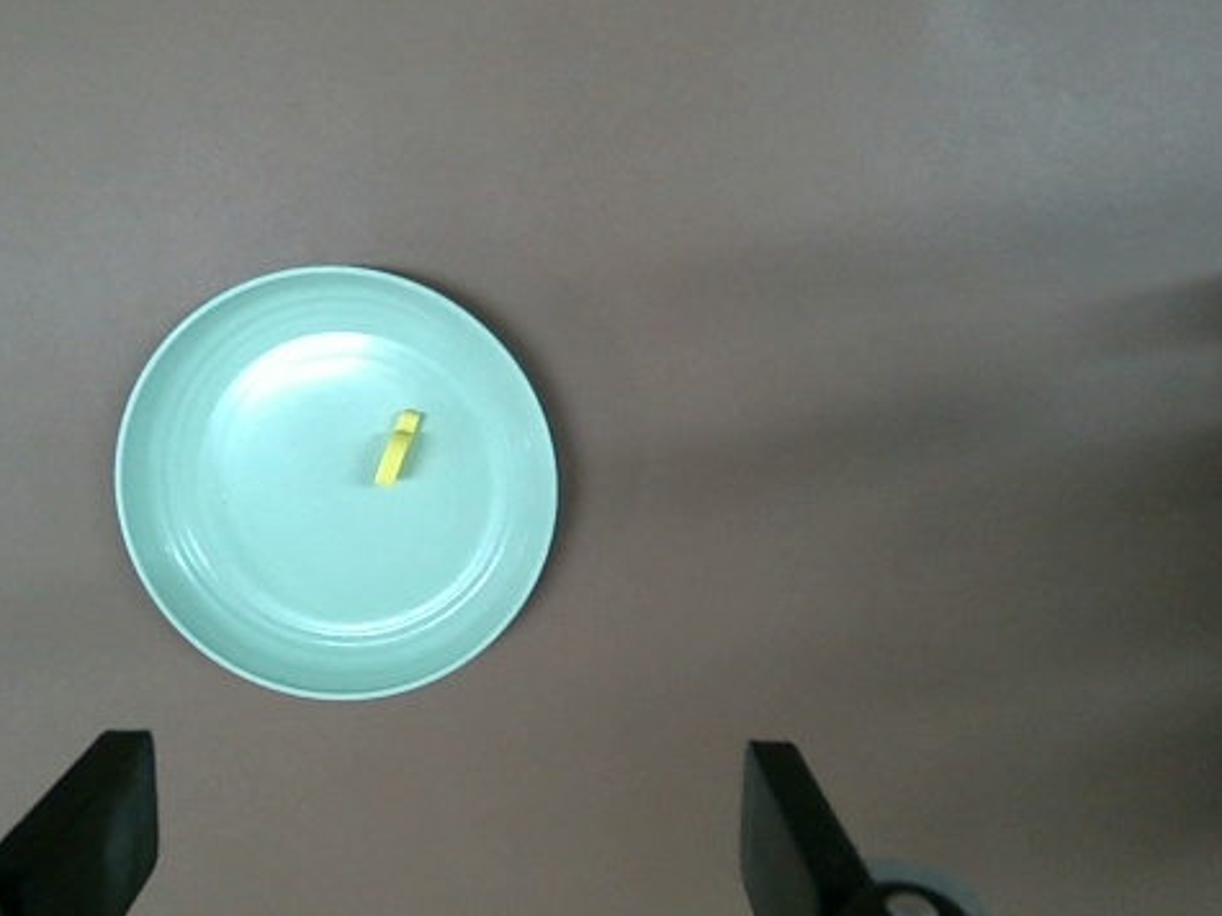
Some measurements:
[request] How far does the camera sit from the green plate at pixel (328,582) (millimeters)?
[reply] 475 mm
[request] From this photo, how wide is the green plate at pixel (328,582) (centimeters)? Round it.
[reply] 20 cm
